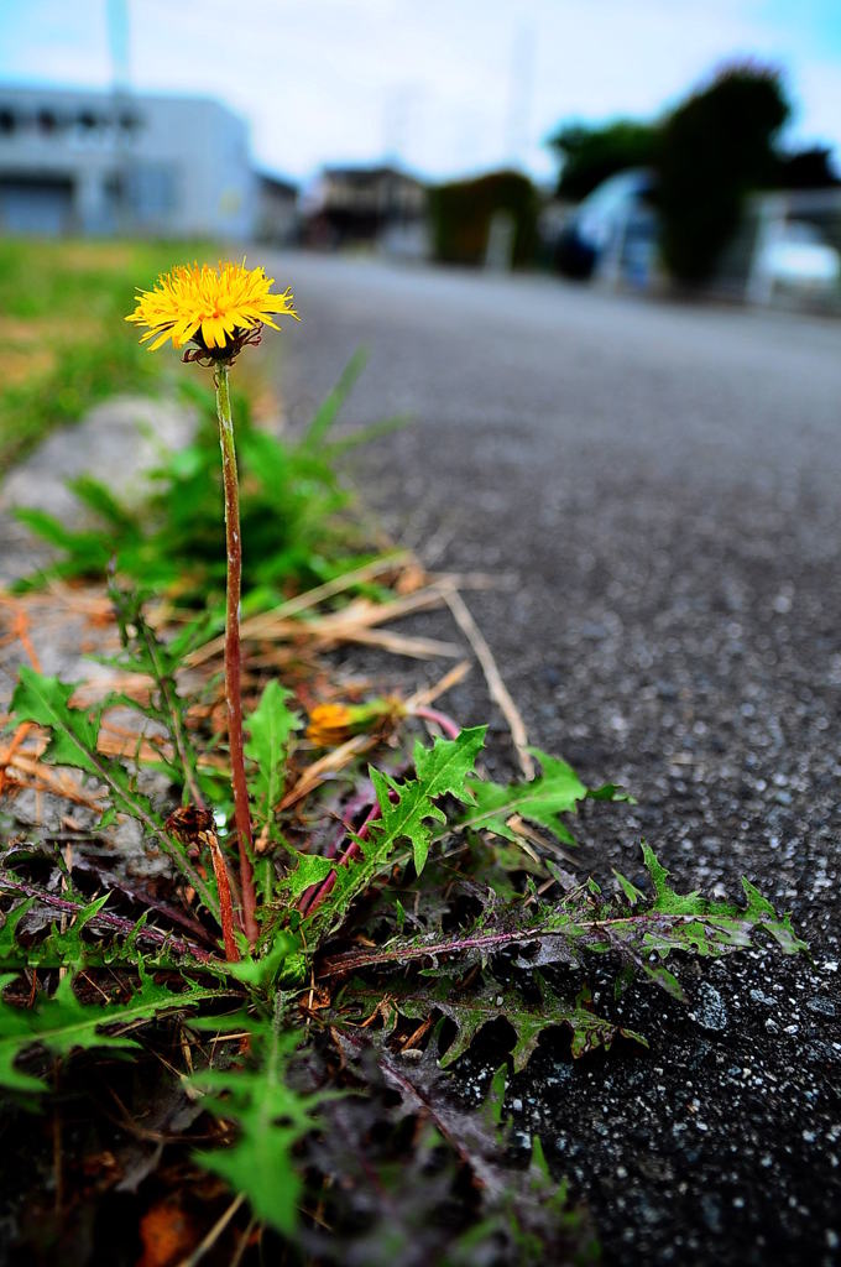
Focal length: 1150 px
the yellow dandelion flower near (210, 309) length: 0.04 metres
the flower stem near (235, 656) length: 0.14 metres
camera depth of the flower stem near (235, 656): 0.28 metres
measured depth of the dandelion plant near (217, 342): 0.25 metres
